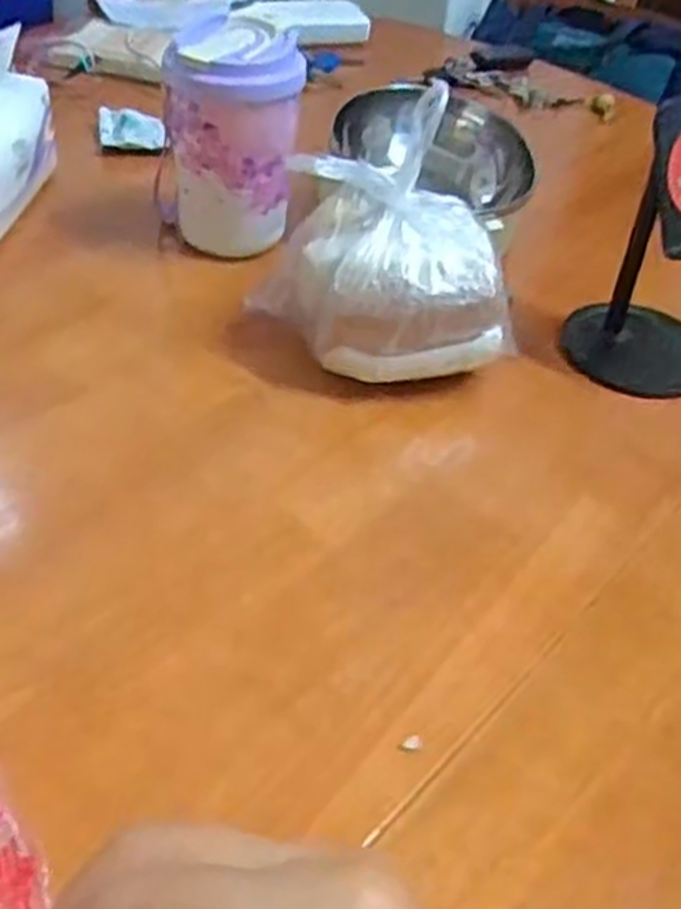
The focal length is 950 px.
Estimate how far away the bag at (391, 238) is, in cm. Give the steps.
Opposite edges: (435, 81), (435, 378)
True span: about 16.8 cm
Apparent span = 378 - 81 = 297 px
Depth = focal length * true span / apparent span = 950 * 16.8 / 297 = 53.7 cm
